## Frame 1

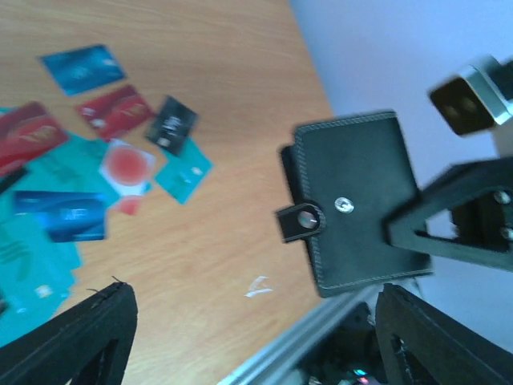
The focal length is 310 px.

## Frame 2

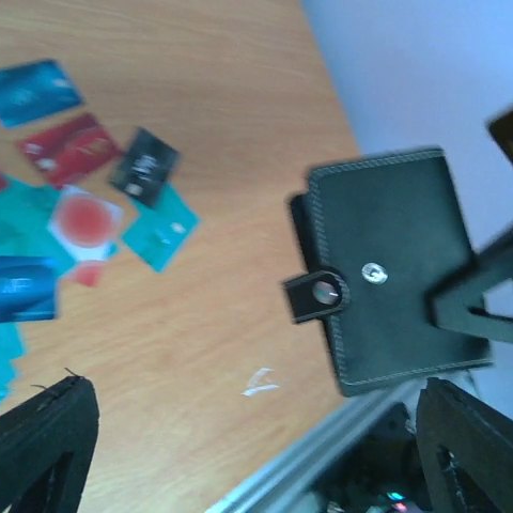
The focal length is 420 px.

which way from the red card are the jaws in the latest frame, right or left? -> Right
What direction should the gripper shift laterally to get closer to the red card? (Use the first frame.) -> Left
